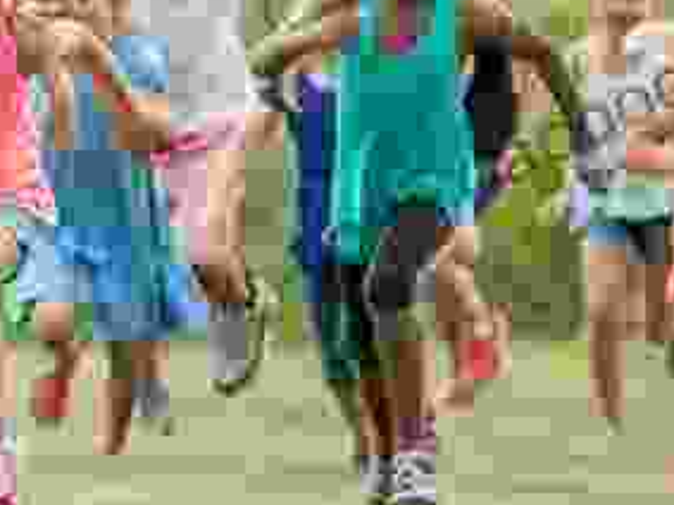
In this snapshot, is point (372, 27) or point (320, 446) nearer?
point (372, 27)

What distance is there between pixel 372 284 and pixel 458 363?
176 inches

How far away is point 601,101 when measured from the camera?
56.2ft

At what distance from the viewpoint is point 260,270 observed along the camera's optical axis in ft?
73.9

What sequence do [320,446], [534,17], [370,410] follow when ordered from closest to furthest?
[370,410] → [320,446] → [534,17]

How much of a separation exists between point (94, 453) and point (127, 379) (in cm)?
37

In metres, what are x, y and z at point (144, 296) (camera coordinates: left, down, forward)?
(0.65, 0.15, 15.81)

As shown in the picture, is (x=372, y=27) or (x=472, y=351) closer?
(x=372, y=27)

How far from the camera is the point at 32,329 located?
53.1 feet

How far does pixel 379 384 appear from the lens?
1310 centimetres

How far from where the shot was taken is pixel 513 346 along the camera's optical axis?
2176 cm

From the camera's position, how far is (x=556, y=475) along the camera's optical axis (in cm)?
1447

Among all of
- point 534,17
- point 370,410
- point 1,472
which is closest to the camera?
point 1,472

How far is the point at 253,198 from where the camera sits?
76.9 feet

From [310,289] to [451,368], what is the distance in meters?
4.34

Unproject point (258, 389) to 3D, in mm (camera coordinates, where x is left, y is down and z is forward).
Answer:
(319, 555, 19040)

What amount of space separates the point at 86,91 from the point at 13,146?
444 cm

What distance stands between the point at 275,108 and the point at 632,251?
3926 millimetres

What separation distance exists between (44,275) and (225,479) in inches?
75.5

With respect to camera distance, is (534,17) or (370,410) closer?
(370,410)

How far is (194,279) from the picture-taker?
15.9 m

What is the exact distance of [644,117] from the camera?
46.8ft

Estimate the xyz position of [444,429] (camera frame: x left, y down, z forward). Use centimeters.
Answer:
(-38, 62, 1655)
